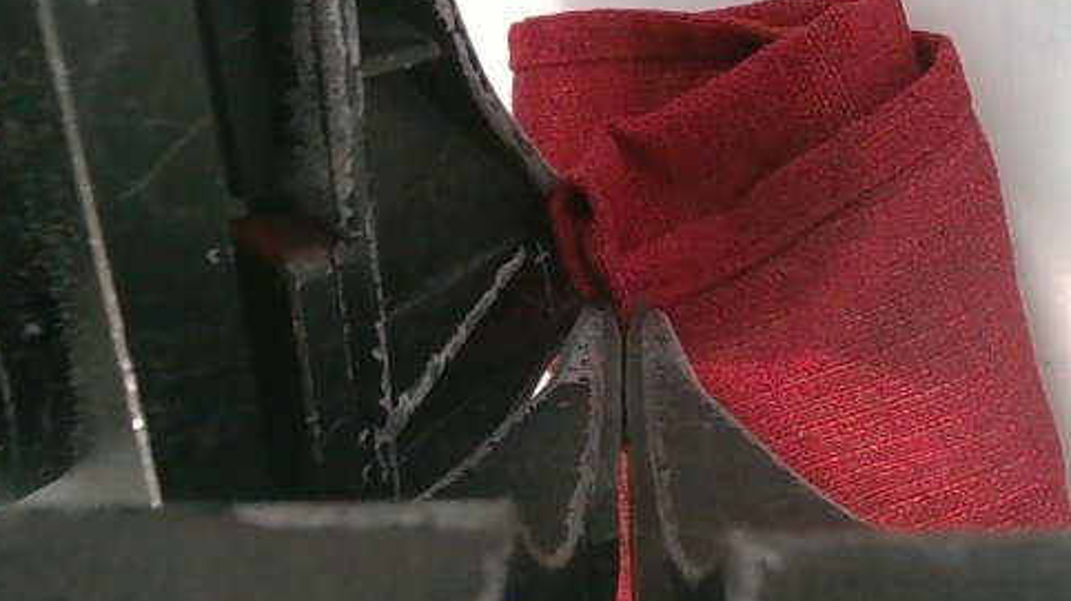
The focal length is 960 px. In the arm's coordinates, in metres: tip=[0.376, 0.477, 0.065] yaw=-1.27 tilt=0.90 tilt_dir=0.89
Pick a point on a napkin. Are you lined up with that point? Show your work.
Napkin: pixel (819, 265)
Spot straight below the gripper: (625, 328)
Gap right in the image ≈ 0.025 m
Gap up in the image ≈ 0.010 m
Image right, in the arm's axes = (cos(yaw), sin(yaw)) = (cos(-1.27), sin(-1.27)) = (0.296, -0.955)
Image up, in the arm's axes = (-sin(yaw), cos(yaw)) = (0.955, 0.296)
Move = gap right * image right + gap up * image up = 0.025 * (0.296, -0.955) + 0.010 * (0.955, 0.296) = (0.017, -0.021) m
Goal = tip + move = (0.376, 0.477) + (0.017, -0.021) = (0.393, 0.456) m
Distance to move = sqrt(0.017^2 + (-0.021)^2) = 0.027 m
Lined up (within 0.02 m)? 0.027 >= 0.02, so no
